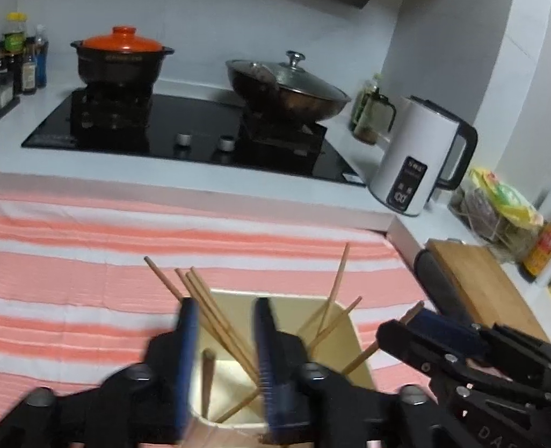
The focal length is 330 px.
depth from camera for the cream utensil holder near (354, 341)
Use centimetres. 29.4 cm.
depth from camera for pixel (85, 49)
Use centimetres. 55.9 cm.
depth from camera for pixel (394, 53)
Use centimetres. 101.9 cm.
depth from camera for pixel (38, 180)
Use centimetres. 44.4 cm.
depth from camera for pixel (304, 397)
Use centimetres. 7.8 cm.
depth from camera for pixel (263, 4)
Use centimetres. 87.1 cm.
